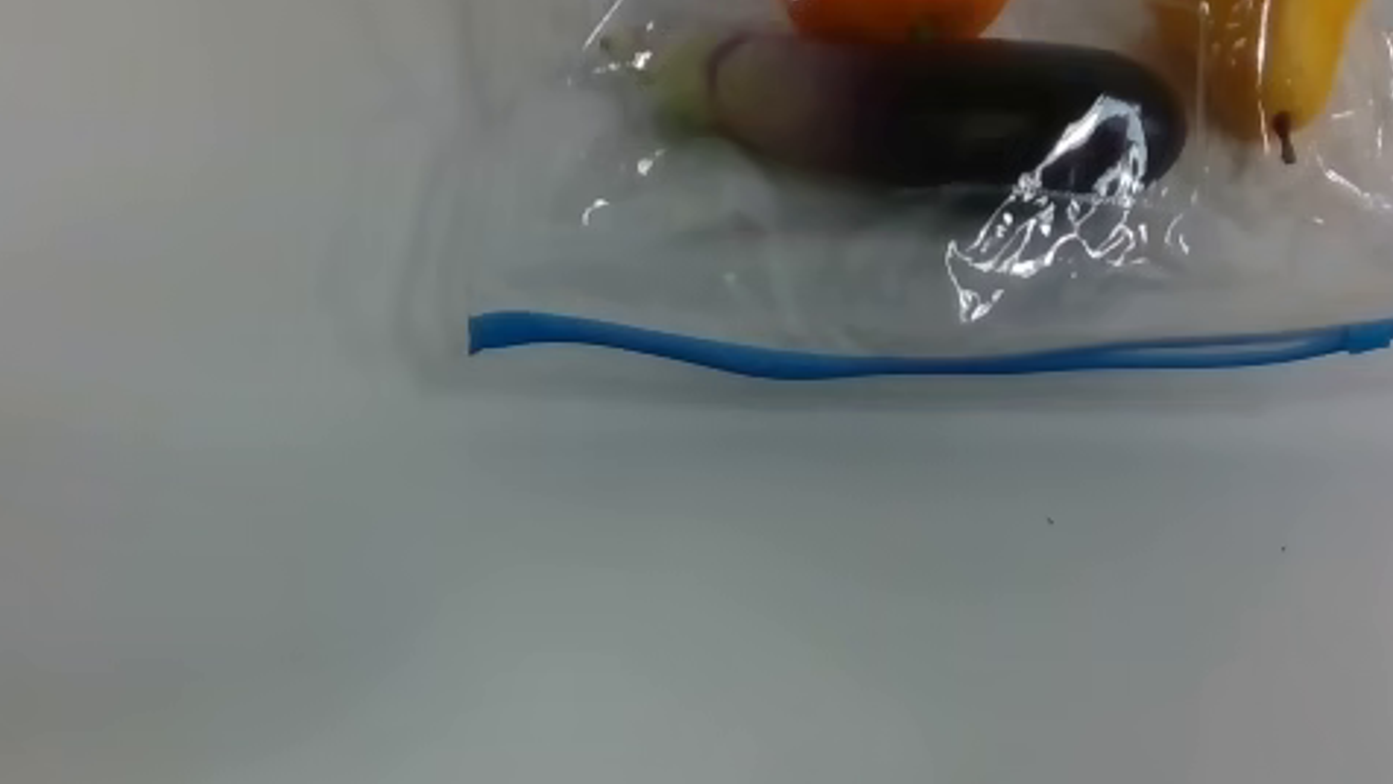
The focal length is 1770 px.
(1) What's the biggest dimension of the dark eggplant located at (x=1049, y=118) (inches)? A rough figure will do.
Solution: 6 in
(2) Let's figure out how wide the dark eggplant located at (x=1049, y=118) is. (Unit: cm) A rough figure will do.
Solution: 4 cm
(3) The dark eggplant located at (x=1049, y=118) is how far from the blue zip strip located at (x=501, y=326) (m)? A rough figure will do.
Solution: 0.17 m
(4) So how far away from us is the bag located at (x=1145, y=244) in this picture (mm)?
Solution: 549 mm
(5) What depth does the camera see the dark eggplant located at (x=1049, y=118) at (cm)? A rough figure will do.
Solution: 52 cm
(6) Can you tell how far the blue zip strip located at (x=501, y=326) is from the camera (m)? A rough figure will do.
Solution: 0.52 m
